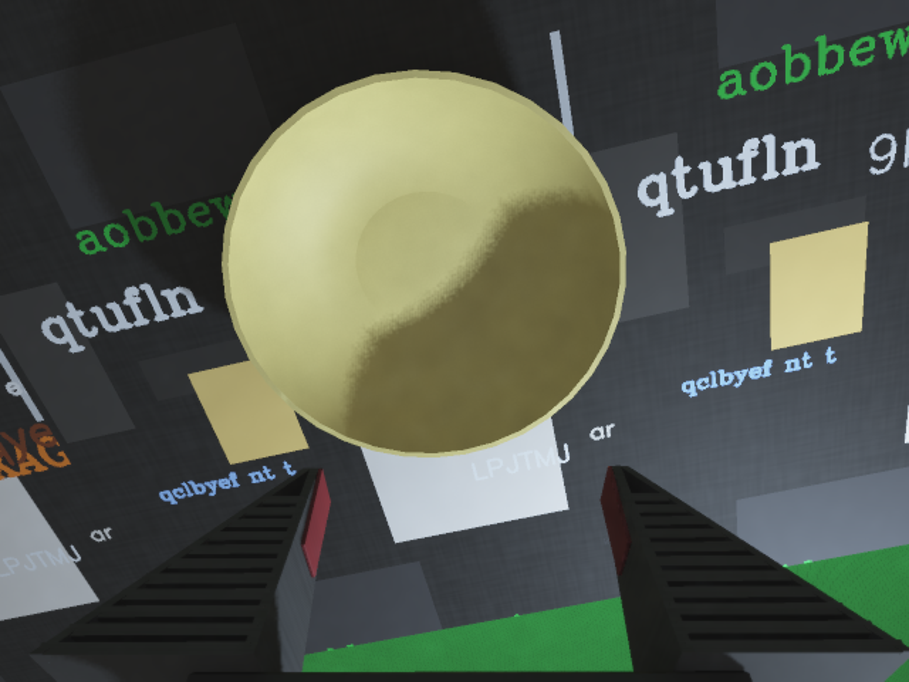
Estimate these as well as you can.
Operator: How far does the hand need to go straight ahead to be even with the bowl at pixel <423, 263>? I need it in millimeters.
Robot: 195 mm.
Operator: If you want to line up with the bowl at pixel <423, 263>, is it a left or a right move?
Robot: Left.
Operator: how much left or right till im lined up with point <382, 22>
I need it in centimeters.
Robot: Left by 3.8 cm.
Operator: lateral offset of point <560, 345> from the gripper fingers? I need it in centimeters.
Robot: Right by 5.5 cm.
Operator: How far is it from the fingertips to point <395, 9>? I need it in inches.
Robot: 9.4 in.
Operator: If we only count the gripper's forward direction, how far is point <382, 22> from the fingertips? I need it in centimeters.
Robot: 22.8 cm.
